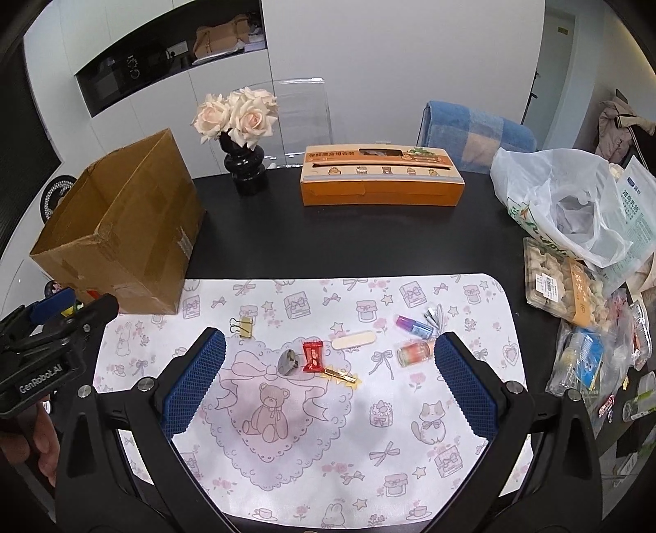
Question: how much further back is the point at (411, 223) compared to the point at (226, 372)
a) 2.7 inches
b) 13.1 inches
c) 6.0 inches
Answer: c) 6.0 inches

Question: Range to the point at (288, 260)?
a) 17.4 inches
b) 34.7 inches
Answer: a) 17.4 inches

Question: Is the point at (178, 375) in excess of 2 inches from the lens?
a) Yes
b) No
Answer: a) Yes

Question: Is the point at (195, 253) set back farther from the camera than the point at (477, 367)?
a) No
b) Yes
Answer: b) Yes

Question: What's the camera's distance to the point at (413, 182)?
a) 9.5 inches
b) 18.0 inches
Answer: b) 18.0 inches

